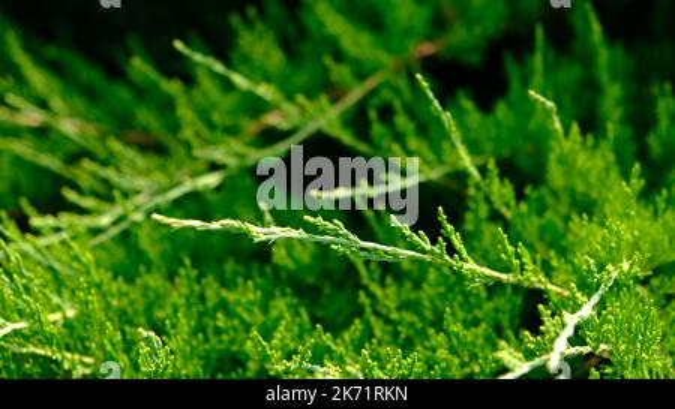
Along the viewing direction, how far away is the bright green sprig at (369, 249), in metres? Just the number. 0.437
